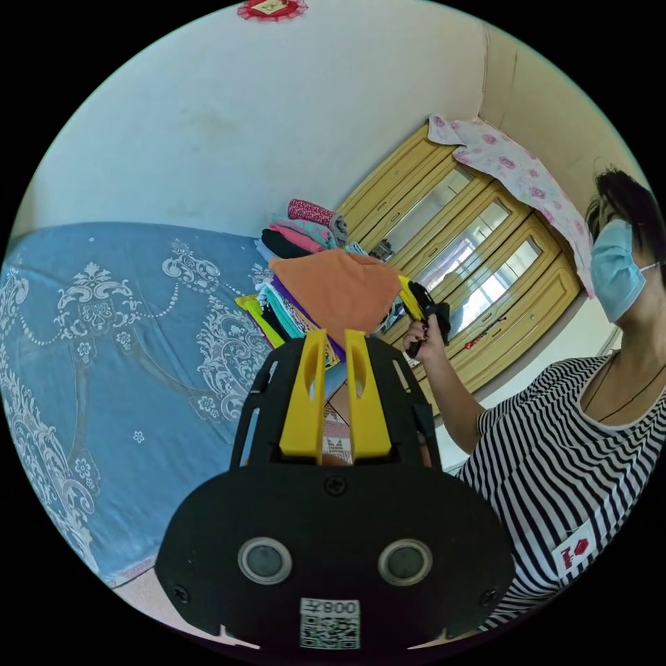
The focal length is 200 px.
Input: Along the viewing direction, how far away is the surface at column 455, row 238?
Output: 1.48 m.
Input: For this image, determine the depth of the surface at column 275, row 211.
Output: Its depth is about 1.35 m.
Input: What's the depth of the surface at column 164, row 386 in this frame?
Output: Around 0.39 m.
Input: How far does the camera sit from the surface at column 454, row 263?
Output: Roughly 1.55 m from the viewpoint.
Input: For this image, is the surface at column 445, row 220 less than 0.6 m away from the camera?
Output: no
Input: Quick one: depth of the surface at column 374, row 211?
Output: About 1.67 m.
